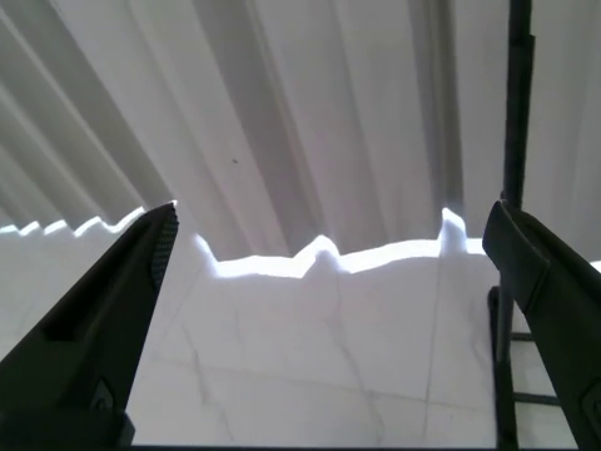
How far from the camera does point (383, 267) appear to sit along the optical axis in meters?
1.114

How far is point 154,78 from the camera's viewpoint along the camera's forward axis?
967 mm

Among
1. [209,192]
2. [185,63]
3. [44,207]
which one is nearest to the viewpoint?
[185,63]

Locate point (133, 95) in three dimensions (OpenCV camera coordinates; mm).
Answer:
(-422, -327, 1017)

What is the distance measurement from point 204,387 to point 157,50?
815mm

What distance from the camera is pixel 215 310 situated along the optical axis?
1.168 m

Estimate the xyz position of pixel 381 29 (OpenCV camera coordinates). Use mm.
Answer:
(155, -375, 773)

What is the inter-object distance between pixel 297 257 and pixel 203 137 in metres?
0.440

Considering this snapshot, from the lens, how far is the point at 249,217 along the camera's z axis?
1187 mm

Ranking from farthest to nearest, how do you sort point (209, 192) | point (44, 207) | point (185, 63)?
point (44, 207), point (209, 192), point (185, 63)

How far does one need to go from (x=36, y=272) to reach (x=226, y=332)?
91.0 cm

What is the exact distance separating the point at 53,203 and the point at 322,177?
1.200 m

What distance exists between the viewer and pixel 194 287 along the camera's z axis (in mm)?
1244

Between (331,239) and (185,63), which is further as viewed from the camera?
(331,239)

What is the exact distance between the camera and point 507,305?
69.9cm

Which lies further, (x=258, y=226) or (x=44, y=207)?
(x=44, y=207)

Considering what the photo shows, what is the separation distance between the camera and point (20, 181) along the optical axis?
1.550 m

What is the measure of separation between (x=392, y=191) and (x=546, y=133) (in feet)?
1.172

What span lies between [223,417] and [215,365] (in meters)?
0.140

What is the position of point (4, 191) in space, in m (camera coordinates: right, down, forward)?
(-1.202, -0.140, 1.619)

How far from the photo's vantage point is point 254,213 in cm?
117.3

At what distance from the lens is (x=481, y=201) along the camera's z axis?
3.271 feet
